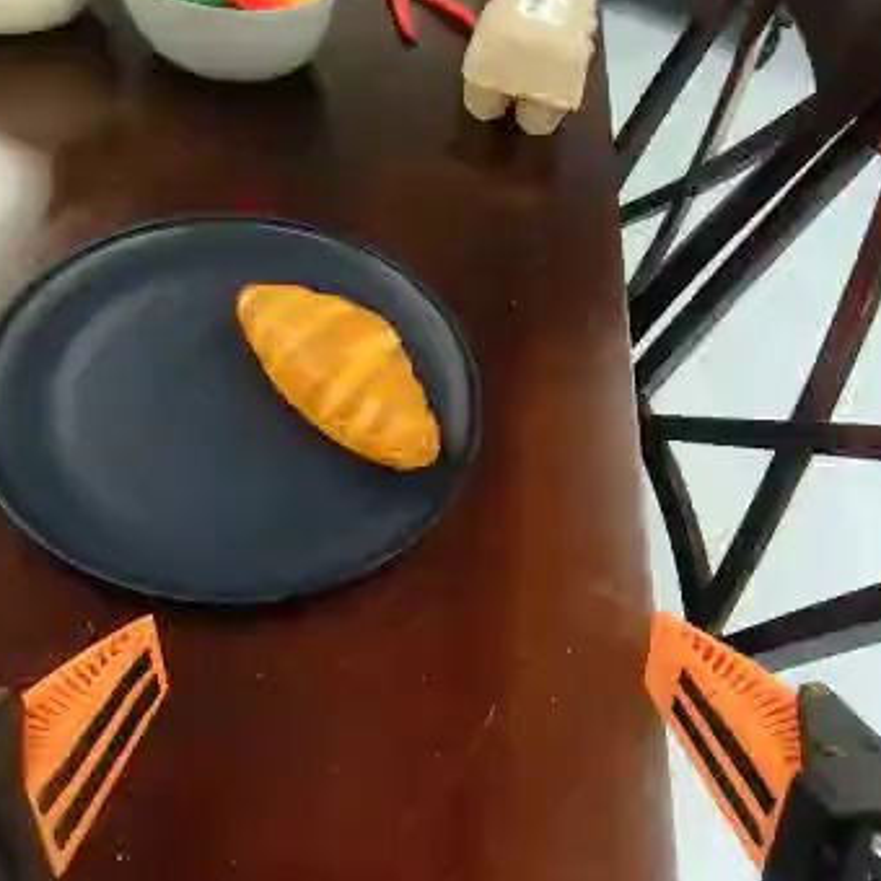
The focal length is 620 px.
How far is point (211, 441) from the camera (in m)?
0.319
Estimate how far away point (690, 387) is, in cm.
143.7
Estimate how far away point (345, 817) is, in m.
0.248
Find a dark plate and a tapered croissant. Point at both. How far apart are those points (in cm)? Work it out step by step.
Dark plate: at (136, 421), depth ≈ 31.8 cm
Tapered croissant: at (343, 374), depth ≈ 30.6 cm
Gap in the image plane ≈ 11.0 cm
Depth gap = 31.8 - 30.6 = 1.2 cm
Total distance = sqrt(gap in the image plane^2 + depth gap^2) = sqrt(11.0^2 + 1.2^2) = 11.1 cm
